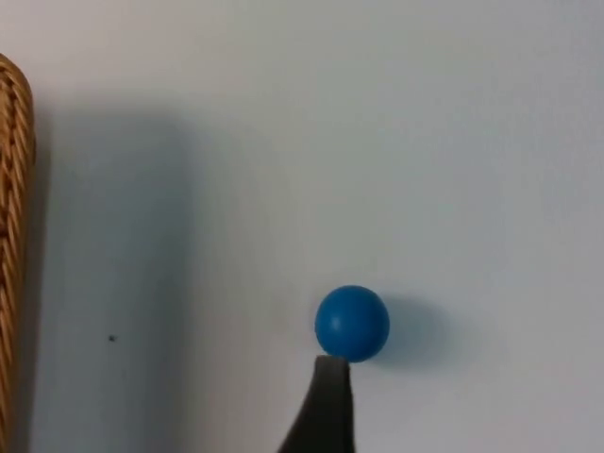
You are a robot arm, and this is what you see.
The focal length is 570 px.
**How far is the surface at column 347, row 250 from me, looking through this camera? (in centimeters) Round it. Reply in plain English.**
It's about 37 cm away.

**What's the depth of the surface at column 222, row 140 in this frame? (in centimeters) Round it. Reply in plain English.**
The camera is 38 cm from the surface at column 222, row 140.

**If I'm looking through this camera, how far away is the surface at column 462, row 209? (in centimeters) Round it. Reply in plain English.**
Estimated at 38 cm.

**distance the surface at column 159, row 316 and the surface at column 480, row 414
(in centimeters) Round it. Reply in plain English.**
approx 20 cm

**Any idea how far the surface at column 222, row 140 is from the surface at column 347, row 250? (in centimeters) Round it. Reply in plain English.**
My estimate is 11 cm.

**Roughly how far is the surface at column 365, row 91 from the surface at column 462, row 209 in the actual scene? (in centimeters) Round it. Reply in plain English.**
10 cm or so.

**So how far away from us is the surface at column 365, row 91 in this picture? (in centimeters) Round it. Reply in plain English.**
39 cm, roughly.

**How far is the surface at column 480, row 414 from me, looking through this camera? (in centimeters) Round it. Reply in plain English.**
I'd estimate 35 cm.

